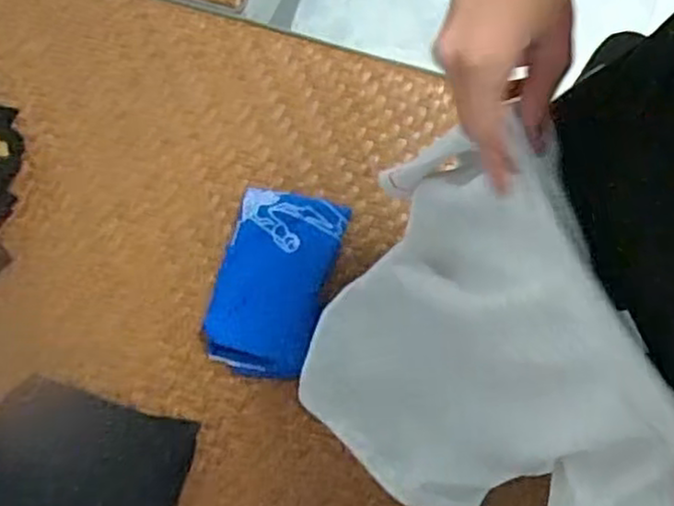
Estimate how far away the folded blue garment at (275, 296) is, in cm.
84.3
